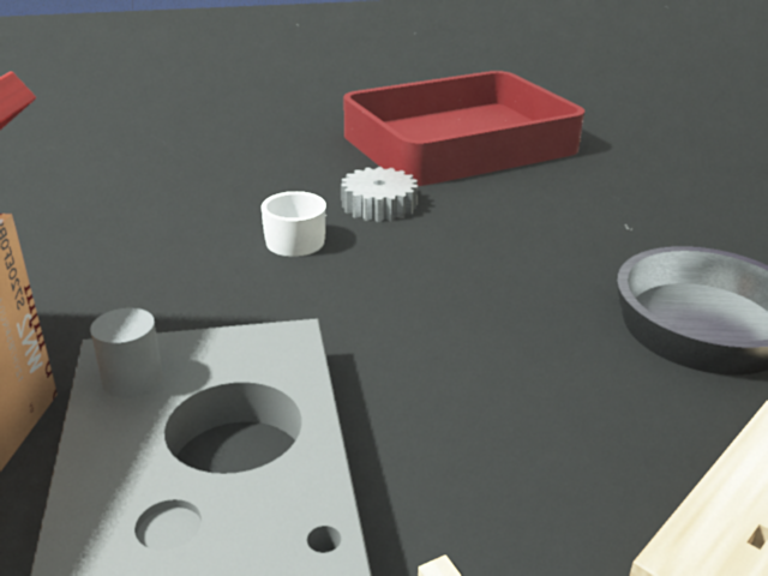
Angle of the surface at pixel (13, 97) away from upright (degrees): 38 deg
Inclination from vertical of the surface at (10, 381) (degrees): 0 deg
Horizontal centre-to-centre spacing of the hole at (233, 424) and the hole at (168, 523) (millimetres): 43 mm
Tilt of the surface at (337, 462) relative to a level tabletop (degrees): 0 deg
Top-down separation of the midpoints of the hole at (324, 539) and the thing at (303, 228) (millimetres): 205 mm
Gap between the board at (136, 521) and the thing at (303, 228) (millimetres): 81 mm
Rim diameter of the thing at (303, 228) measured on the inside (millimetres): 27 mm
